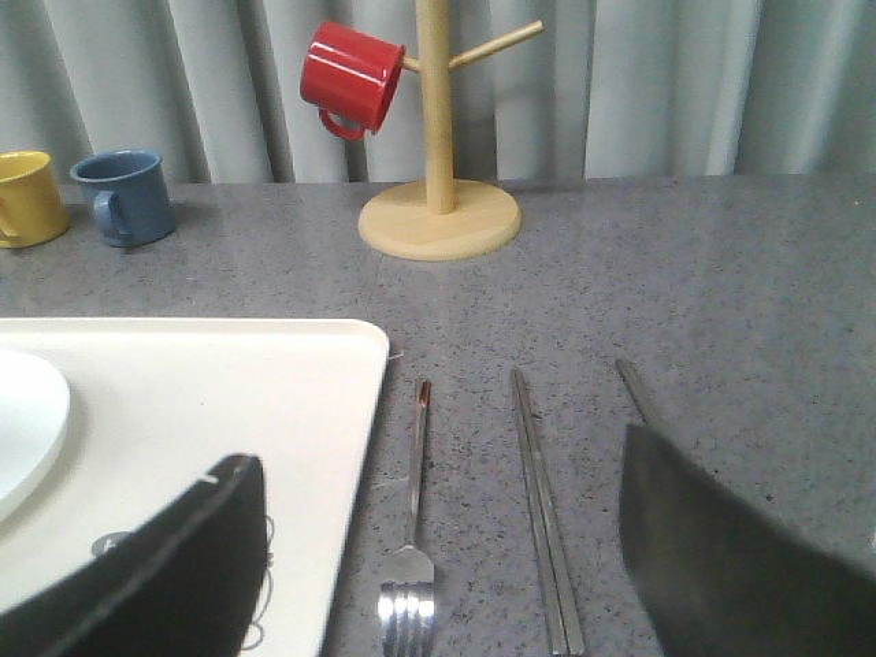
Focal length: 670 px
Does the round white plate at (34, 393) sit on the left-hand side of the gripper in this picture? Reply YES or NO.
YES
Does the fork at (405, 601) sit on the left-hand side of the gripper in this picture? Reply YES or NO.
YES
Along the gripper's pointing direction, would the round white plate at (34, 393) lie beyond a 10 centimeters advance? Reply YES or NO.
YES
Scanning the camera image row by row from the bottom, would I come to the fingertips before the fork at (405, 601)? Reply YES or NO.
NO
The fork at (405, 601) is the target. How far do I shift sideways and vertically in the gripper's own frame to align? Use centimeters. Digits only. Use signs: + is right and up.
-1.6, -15.4
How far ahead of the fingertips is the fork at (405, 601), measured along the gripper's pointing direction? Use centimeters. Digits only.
13.8
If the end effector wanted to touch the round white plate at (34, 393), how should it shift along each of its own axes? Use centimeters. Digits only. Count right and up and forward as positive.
-24.9, -12.1, 27.3
